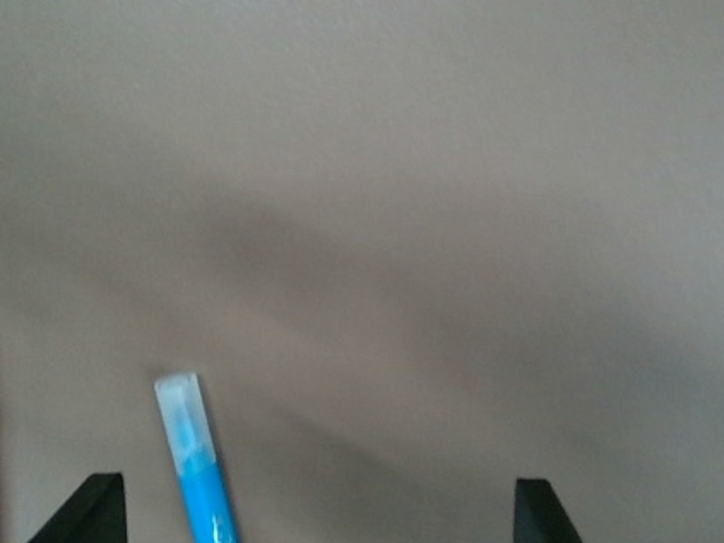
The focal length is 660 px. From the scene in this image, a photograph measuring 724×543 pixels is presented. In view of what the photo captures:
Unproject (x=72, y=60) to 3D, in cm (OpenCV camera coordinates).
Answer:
(-9.7, -7.1, 22.0)

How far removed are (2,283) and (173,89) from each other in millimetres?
98

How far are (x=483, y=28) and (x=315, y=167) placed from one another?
0.07 metres

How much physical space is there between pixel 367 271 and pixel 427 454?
7.4 centimetres

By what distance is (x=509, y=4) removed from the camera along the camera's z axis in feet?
0.67

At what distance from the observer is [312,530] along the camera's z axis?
0.26 meters

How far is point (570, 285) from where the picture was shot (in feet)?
0.74

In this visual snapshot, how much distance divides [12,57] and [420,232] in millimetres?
150

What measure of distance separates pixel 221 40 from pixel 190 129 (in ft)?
0.10

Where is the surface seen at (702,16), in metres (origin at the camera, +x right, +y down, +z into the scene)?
(0.105, -0.079, 0.200)

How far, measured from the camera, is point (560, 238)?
22.2cm

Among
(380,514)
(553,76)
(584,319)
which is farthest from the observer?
(380,514)

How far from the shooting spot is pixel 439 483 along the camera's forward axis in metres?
0.25

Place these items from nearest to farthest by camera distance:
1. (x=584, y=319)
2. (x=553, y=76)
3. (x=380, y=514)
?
(x=553, y=76) → (x=584, y=319) → (x=380, y=514)

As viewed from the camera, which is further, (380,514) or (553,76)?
(380,514)

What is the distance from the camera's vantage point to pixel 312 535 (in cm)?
26.2

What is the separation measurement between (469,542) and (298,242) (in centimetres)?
13.3

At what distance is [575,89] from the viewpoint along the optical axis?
208 millimetres

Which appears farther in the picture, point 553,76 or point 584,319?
point 584,319

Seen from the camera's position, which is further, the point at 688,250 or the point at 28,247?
the point at 28,247

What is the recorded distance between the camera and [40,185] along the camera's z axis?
23.3cm

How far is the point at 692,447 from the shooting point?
9.35 inches

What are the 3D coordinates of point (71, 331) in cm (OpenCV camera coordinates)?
(-10.8, 2.2, 24.7)
